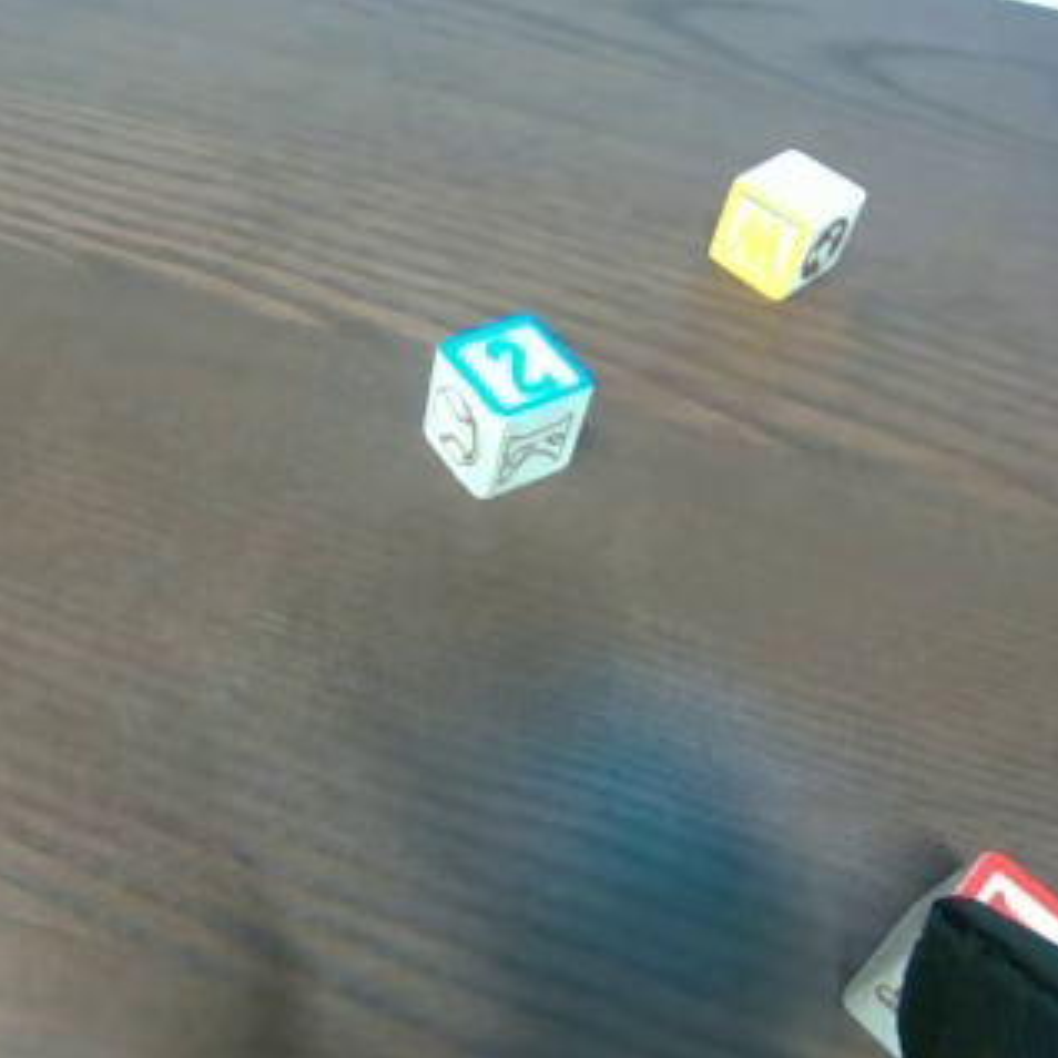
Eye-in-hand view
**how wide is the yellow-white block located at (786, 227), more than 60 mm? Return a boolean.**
False

